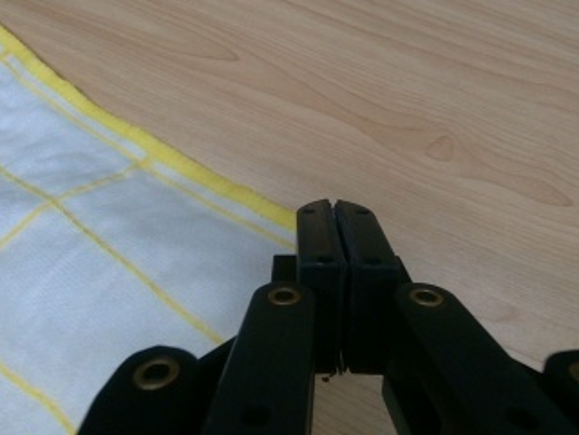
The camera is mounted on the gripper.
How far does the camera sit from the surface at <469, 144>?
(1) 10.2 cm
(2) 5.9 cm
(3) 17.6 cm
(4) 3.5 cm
3
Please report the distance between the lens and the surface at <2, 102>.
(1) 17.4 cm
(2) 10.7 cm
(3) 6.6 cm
1
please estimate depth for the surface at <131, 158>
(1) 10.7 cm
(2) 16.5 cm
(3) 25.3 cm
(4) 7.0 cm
2
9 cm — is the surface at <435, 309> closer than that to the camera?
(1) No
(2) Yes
2
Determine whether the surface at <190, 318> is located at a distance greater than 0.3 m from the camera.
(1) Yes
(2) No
2
